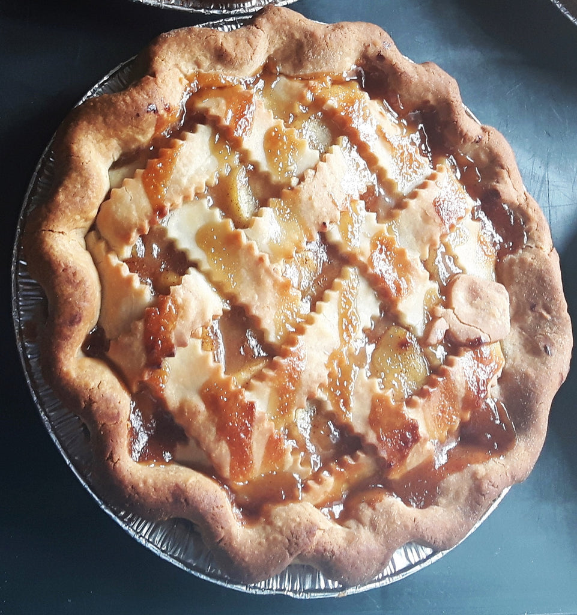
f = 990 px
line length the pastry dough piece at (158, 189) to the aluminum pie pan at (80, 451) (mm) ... 112
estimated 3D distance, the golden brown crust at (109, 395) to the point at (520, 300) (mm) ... 196
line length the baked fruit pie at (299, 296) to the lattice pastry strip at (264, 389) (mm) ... 43
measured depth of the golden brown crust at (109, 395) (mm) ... 394
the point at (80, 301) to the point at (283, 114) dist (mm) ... 123
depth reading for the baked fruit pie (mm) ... 421
